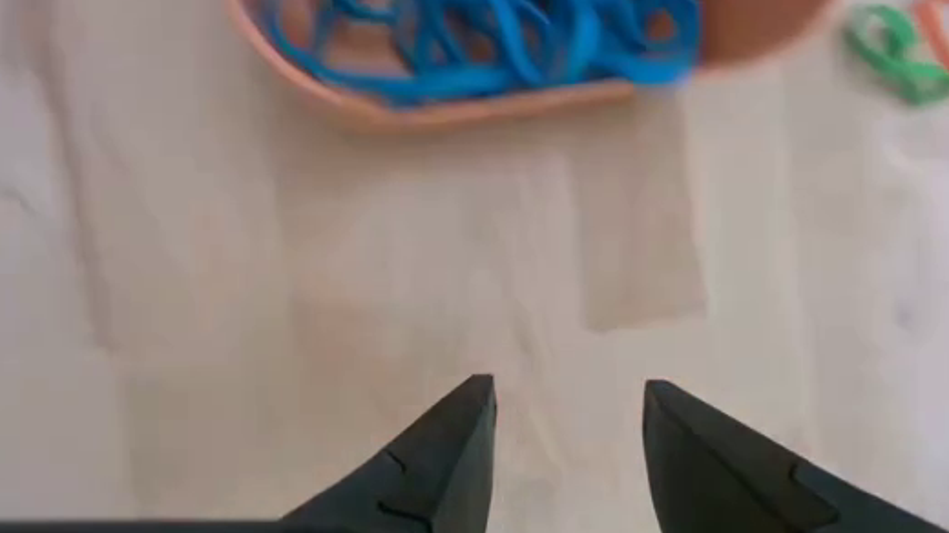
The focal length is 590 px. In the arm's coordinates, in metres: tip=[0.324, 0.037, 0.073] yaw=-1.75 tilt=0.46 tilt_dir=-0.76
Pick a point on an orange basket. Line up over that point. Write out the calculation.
Orange basket: at (765, 2)
Going straight down, the gripper lands at: (483, 362)
Gap right in the image ~ 0.076 m
Gap up in the image ~ 0.108 m
Image right, in the arm's axes = (cos(yaw), sin(yaw)) = (cos(-1.75), sin(-1.75)) = (-0.178, -0.984)
Image up, in the arm's axes = (-sin(yaw), cos(yaw)) = (0.984, -0.178)
Move = gap right * image right + gap up * image up = 0.076 * (-0.178, -0.984) + 0.108 * (0.984, -0.178) = (0.093, -0.094) m
Goal = tip + move = (0.324, 0.037) + (0.093, -0.094) = (0.417, -0.057) m
Distance to move = sqrt(0.093**2 + (-0.094)**2) = 0.132 m
Lined up before moving (within 0.02 m)? 0.132 >= 0.02, so no
